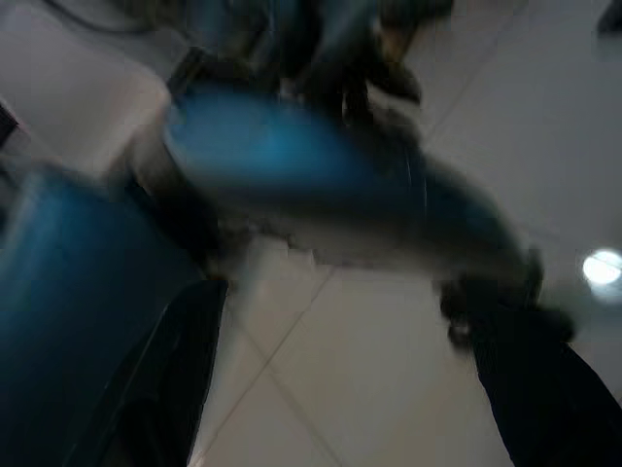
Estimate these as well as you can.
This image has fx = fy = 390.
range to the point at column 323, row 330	87.8 cm
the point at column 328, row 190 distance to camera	17.0 cm
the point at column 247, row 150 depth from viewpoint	15.8 cm
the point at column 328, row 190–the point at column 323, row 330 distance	74.9 cm
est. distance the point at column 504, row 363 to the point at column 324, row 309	83.5 cm
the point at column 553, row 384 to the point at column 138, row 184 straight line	17.2 cm
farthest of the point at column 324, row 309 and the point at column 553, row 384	The point at column 324, row 309
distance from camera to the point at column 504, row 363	8.5 cm
